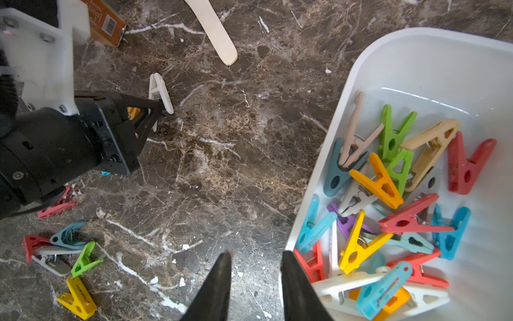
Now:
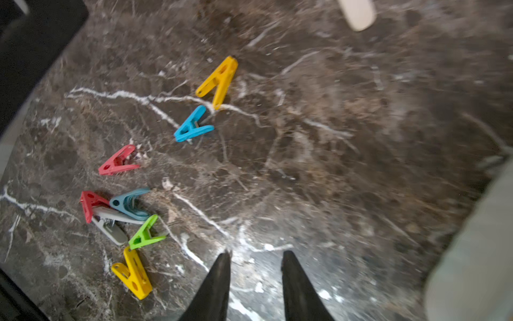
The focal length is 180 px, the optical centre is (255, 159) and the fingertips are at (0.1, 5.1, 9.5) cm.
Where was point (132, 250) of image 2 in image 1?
[75, 277]
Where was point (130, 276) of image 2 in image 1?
[74, 301]
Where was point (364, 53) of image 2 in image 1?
[234, 81]
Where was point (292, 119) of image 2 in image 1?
[191, 140]
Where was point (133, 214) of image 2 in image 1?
[72, 245]
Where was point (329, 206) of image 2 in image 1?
[225, 203]
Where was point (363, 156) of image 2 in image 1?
[243, 159]
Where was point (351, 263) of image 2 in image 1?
[245, 244]
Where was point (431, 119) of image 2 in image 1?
[284, 123]
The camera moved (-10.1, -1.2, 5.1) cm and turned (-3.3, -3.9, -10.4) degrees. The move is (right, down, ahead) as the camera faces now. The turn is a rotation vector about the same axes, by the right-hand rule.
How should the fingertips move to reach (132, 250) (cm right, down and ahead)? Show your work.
In image 1: (75, 277)
Lens distortion: small
Without the rotation = (75, 277) rotated by (3.3, 3.9, 10.4) degrees = (87, 226)
Shift in x = 87 - 132 = -45 px
Pixels from centre = 87 - 255 = -168 px
Depth = (focal length × move right - pixels from centre × move ahead) / shift = (180 × (-10.1) - (-168) × 5.1) / (-45) = (-1818 - (-856.8)) / (-45) = -961.2 / (-45) = 21.4 cm
Right of the camera ≈ -14.6 cm
Down from the camera ≈ 10.1 cm
From the fingertips = (right, down, depth) - fingertips = (-14.6, 10.1, 21.4) - (0.1, 5.1, 9.5) = (-14.7, 5.0, 11.9) cm
Is that point where the fingertips would close? no
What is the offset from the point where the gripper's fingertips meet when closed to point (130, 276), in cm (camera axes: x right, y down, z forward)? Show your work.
In image 1: (74, 301)
Lens distortion: small
Without the rotation = (74, 301) rotated by (3.3, 3.9, 10.4) degrees = (84, 247)
Shift in x = 84 - 130 = -46 px
Pixels from centre = 84 - 255 = -171 px
Depth = (focal length × move right - pixels from centre × move ahead) / shift = (180 × (-10.1) - (-171) × 5.1) / (-46) = (-1818 - (-872.1)) / (-46) = -945.9 / (-46) = 20.6 cm
Right of the camera ≈ -14.3 cm
Down from the camera ≈ 12.5 cm
From the fingertips = (right, down, depth) - fingertips = (-14.3, 12.5, 20.6) - (0.1, 5.1, 9.5) = (-14.4, 7.4, 11.1) cm
Is that point where the fingertips would close? no
